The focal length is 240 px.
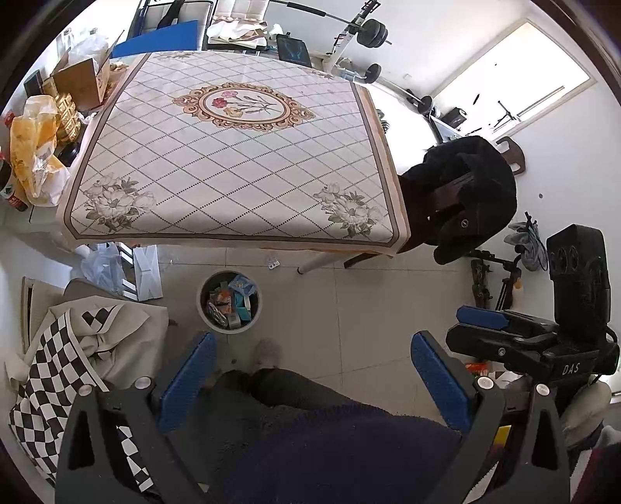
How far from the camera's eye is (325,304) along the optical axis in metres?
1.256

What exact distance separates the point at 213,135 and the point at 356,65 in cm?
264.4

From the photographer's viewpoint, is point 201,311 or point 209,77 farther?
point 201,311

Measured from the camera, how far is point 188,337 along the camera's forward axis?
95.1 centimetres

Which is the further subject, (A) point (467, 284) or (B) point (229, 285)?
(A) point (467, 284)

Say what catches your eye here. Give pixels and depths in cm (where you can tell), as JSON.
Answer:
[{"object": "black jacket", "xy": [466, 194], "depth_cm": 91.5}, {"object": "table", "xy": [233, 163], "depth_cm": 46.2}, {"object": "round white trash bin", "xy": [202, 306], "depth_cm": 78.7}, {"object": "yellow bag", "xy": [31, 155]}, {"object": "checkered cloth", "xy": [58, 368]}]

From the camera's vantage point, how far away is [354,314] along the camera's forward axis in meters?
1.311

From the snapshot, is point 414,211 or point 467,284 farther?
point 467,284

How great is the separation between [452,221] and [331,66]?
2045mm

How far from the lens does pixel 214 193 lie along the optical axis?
0.431 metres

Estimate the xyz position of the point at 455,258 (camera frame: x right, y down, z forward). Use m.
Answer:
(0.792, -0.028, 1.149)

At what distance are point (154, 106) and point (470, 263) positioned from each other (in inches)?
98.80

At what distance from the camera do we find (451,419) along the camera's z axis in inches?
2.63

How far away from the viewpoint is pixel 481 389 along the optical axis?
64 mm

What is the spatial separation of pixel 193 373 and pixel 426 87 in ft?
11.634

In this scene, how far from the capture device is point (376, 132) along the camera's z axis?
2.252 ft

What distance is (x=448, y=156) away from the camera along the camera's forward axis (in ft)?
3.086

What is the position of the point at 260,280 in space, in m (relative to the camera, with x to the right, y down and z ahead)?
(-0.257, 0.085, 1.155)
